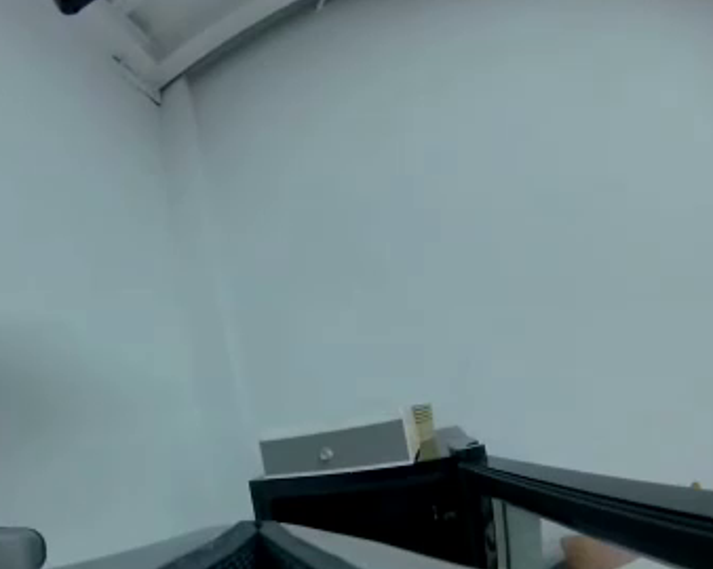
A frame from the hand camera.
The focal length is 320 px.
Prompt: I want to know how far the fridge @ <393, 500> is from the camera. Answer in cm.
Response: approx. 41.1 centimeters

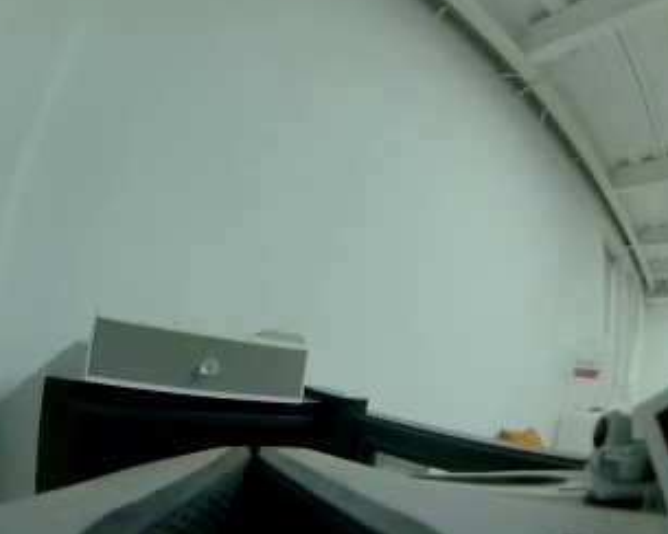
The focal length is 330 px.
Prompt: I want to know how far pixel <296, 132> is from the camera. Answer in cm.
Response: approx. 88.2 centimeters

